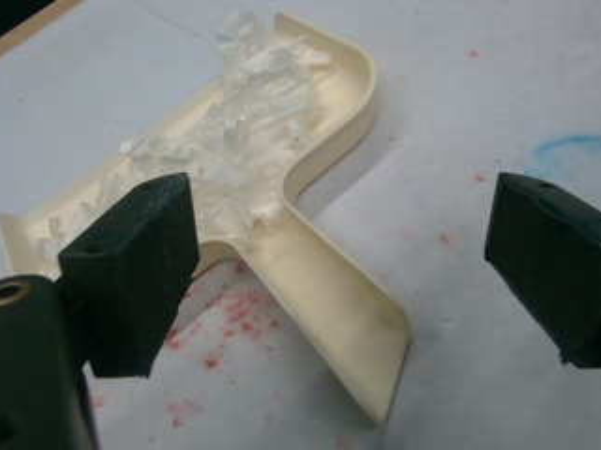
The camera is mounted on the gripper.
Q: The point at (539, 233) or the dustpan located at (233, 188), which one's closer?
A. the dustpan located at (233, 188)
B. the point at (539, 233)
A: B. the point at (539, 233)
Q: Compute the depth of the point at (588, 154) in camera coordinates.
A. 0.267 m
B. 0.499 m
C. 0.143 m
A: C. 0.143 m
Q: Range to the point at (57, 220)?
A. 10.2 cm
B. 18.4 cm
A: B. 18.4 cm
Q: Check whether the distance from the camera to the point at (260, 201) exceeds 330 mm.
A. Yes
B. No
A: B. No
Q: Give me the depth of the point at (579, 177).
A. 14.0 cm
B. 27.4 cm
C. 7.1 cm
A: A. 14.0 cm
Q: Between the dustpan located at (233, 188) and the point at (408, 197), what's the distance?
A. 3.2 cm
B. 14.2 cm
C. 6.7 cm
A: C. 6.7 cm
